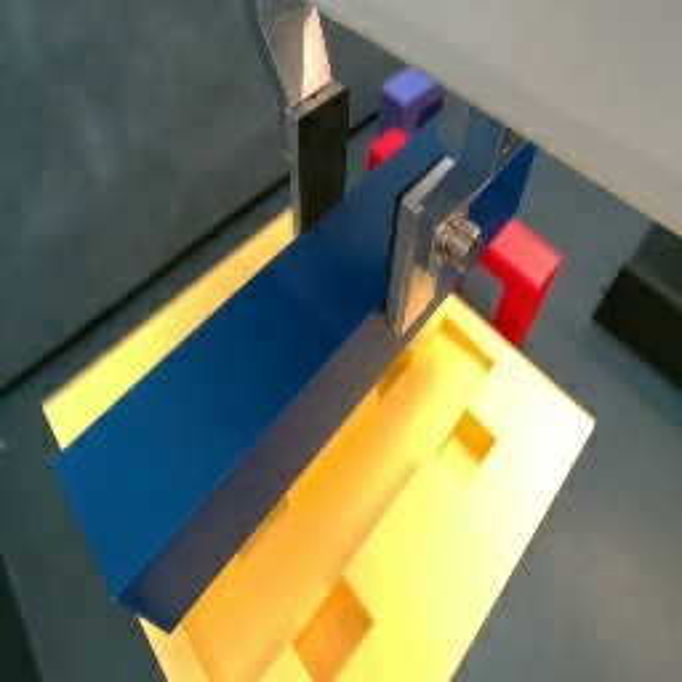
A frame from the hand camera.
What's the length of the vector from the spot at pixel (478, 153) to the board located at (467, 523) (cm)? 15.7cm.
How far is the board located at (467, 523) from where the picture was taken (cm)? 21.4cm.
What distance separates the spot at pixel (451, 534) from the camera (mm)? 212mm.
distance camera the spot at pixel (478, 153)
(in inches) 4.0in.
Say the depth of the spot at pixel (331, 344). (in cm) 12.4cm.
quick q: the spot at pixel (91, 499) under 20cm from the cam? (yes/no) Yes.
